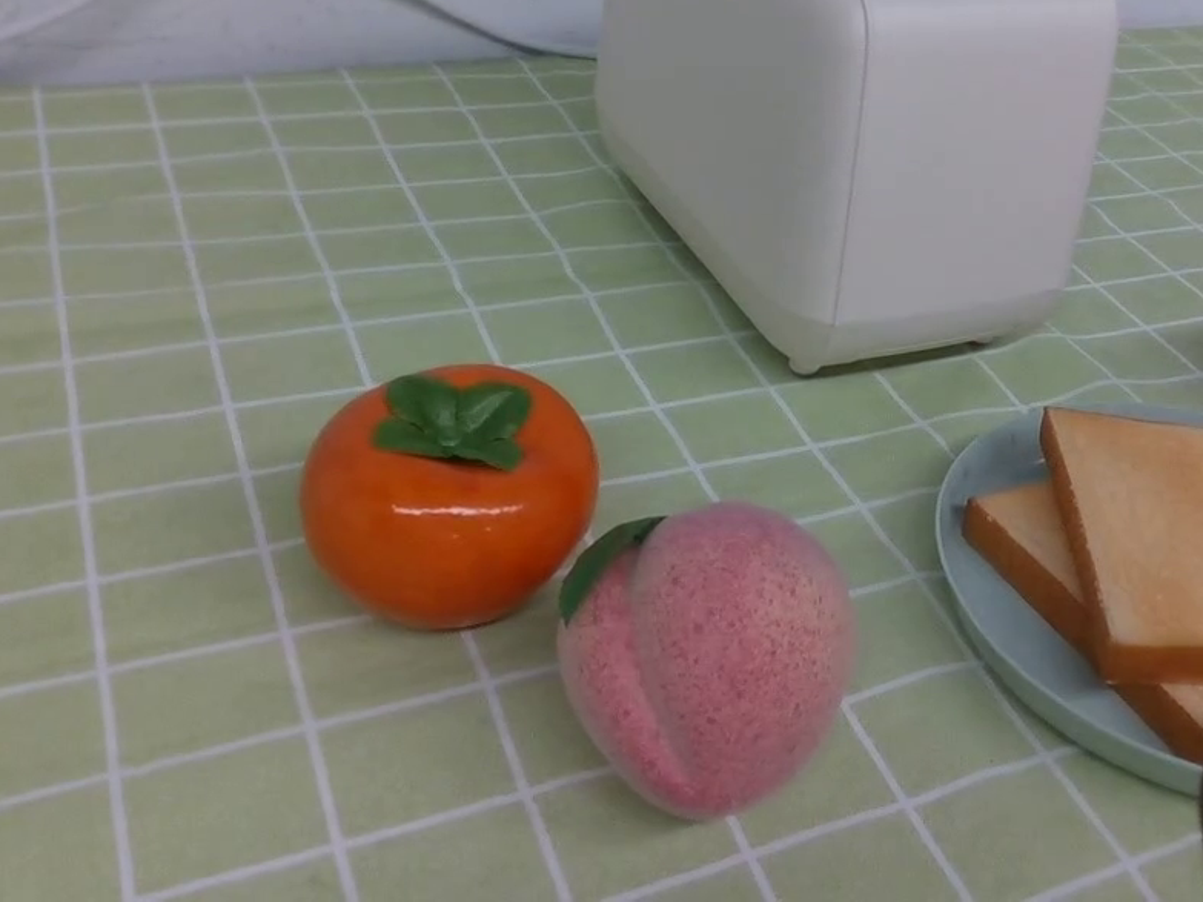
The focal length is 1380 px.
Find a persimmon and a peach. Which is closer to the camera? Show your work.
Persimmon: at (452, 461), depth ≈ 38.3 cm
Peach: at (705, 600), depth ≈ 34.1 cm
Depths: 34.1 < 38.3
Closer to the camera: peach
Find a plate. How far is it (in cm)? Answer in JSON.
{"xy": [1025, 653], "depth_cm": 42.2}
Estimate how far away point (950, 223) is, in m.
0.520
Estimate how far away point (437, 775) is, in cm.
36.8
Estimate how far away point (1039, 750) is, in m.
0.402
